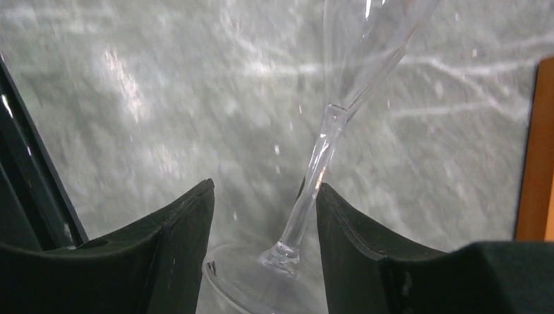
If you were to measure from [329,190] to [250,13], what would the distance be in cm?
10.6

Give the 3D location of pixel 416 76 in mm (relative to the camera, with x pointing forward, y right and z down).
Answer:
(172, 79, -46)

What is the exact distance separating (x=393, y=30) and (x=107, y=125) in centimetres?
16.8

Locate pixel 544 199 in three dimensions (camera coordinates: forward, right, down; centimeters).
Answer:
(16.3, 14.3, 2.3)

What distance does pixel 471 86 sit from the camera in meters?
0.174

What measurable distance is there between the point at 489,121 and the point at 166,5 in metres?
0.194

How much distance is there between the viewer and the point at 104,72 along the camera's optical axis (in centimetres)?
16.5

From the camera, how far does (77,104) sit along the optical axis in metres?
0.166

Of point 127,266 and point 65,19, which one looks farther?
point 65,19

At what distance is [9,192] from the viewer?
0.159 m

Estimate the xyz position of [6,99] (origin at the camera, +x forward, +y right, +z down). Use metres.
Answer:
(0.162, -0.145, -0.031)

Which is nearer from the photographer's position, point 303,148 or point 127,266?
point 127,266

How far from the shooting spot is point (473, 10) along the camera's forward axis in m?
0.171

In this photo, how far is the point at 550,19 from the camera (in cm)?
17.3

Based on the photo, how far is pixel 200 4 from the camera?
0.164 metres

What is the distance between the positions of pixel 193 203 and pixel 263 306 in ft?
0.317

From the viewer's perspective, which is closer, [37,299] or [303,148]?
[37,299]

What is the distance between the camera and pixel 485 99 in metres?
0.175

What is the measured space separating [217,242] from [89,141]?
90 mm

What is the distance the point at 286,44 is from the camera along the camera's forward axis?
0.551 feet
